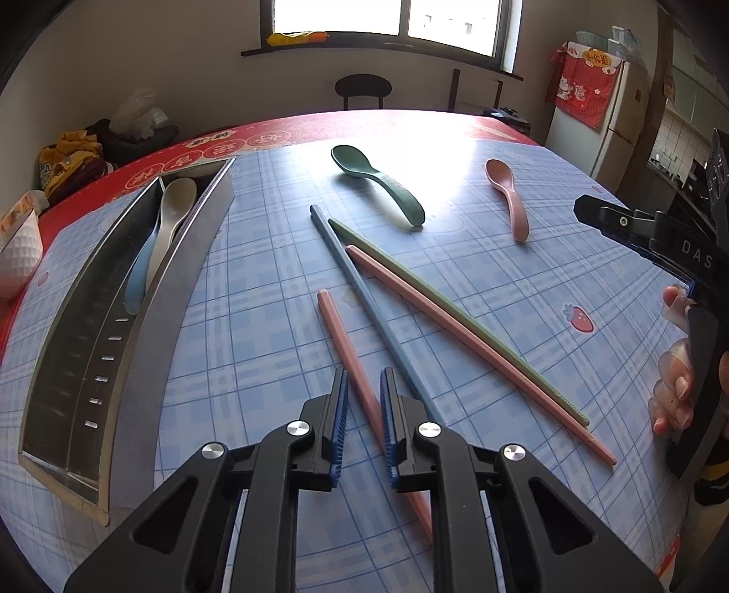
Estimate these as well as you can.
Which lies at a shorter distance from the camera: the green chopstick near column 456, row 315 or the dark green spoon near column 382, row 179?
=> green chopstick
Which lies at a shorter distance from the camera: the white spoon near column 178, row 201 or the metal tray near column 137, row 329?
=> metal tray
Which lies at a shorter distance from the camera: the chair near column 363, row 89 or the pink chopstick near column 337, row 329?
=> pink chopstick
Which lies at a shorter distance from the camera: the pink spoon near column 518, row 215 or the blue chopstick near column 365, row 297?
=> blue chopstick
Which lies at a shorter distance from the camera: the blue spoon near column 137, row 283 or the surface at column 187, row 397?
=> surface at column 187, row 397
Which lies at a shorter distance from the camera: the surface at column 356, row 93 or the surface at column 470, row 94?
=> surface at column 356, row 93
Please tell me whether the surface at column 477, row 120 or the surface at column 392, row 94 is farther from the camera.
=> surface at column 392, row 94
